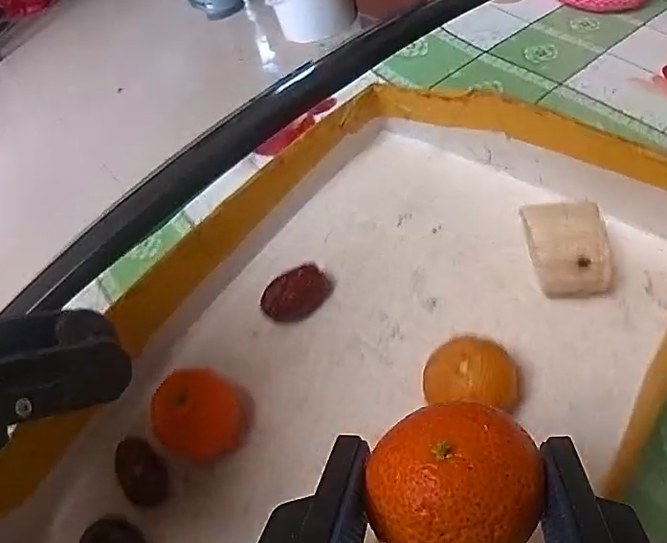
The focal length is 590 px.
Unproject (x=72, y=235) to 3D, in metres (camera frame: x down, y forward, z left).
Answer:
(-0.112, 1.626, 0.781)

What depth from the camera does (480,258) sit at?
243 mm

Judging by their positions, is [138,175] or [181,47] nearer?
[138,175]

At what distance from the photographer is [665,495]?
0.16 m

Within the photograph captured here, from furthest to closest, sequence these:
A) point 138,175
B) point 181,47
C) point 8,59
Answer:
point 8,59 → point 181,47 → point 138,175

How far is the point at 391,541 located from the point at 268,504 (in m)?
0.11

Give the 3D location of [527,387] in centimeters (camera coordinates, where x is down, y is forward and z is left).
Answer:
(4.2, 20.3, -7.0)

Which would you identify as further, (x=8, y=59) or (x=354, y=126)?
(x=8, y=59)

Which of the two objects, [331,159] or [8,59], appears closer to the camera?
[331,159]

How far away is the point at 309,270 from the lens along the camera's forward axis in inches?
9.74

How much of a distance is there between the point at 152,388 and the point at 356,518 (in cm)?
17.1

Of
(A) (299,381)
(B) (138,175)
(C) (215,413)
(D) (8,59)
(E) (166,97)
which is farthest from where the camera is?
(D) (8,59)

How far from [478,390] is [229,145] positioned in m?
0.22

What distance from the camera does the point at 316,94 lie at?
34.6 cm

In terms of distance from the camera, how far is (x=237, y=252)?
27.0 cm

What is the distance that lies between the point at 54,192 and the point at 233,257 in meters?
1.79

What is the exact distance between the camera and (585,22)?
13.38 inches

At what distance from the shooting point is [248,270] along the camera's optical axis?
27.4 cm

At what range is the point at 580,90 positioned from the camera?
29.7 centimetres

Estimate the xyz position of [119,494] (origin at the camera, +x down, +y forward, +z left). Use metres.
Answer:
(0.089, 0.221, 0.092)

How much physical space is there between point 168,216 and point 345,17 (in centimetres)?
171.9

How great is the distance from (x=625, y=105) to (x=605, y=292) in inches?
5.03

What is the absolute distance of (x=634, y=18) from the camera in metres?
0.33
